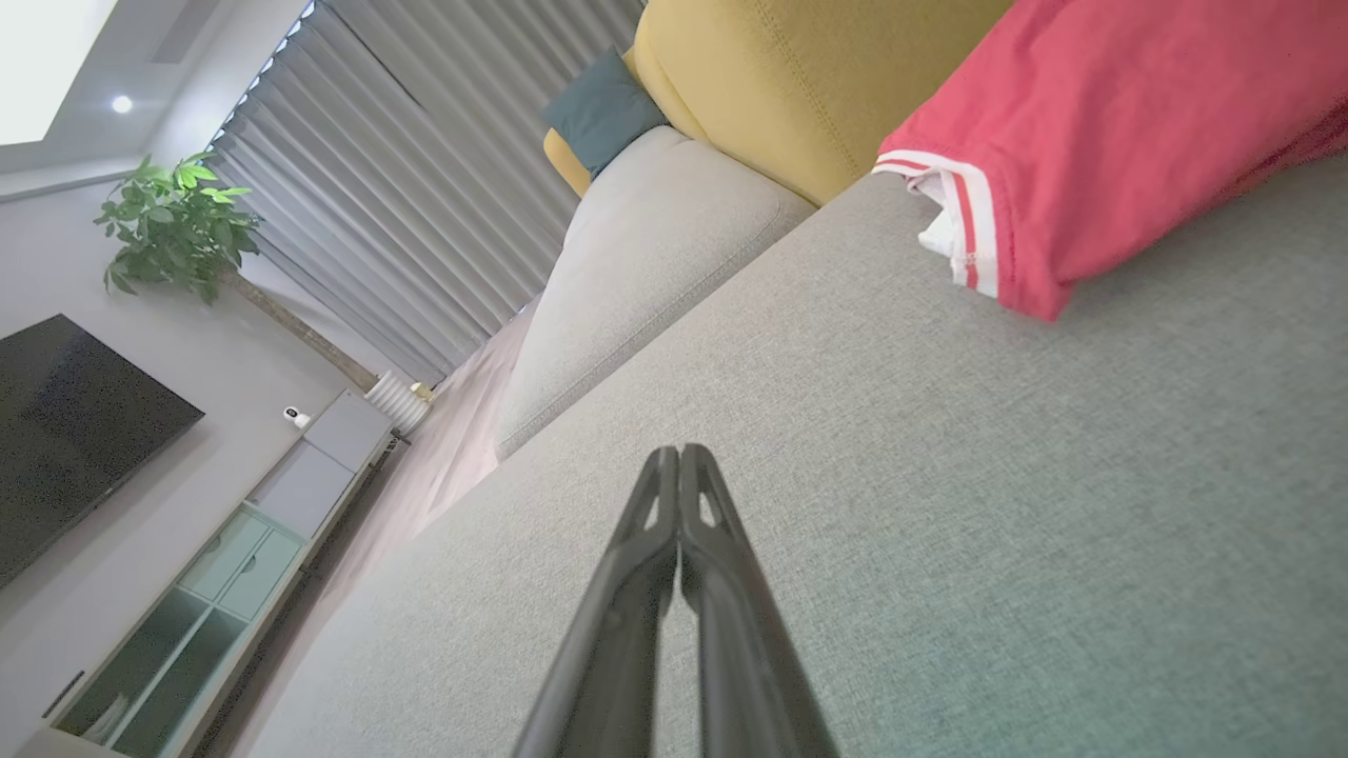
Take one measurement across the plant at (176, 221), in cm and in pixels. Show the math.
True size ≈ 69.0 cm
Edges: (169, 283), (184, 159)
Apparent size = √((184 - 169)² + (283 - 159)²) = 125 px
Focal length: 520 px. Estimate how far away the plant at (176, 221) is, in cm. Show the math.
Depth = focal length × true size / apparent size = 520 × 69.0 / 125 = 287.0 cm
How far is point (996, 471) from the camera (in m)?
0.169
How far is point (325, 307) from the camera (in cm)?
375.0
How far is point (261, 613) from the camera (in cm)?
198.9
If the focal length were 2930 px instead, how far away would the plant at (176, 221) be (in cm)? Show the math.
Depth = focal length × true size / apparent size = 2930 × 69.0 / 125 = 1617.4 cm
